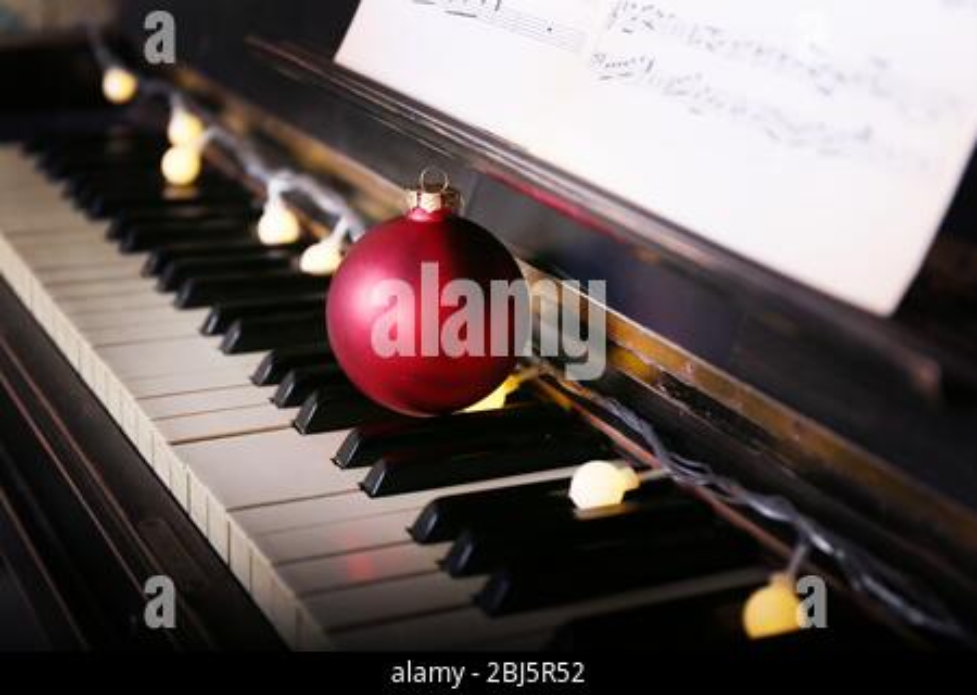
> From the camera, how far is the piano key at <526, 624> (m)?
About 0.60 metres.
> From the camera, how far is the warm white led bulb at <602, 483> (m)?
About 0.66 metres.
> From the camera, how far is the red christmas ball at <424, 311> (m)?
About 0.66 metres.
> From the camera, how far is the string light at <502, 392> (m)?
About 0.73 metres.
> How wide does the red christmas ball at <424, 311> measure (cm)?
About 7 centimetres.
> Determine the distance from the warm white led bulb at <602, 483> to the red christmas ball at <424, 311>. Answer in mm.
About 79 millimetres.
